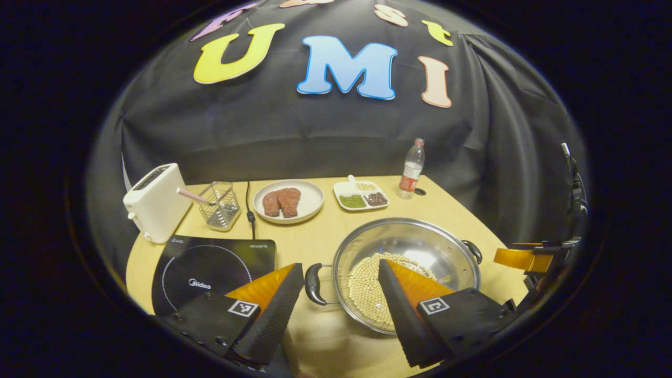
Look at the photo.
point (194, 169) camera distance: 506 mm
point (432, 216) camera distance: 480 mm
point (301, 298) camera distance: 240 mm
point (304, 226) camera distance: 423 mm
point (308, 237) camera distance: 392 mm
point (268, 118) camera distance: 499 mm
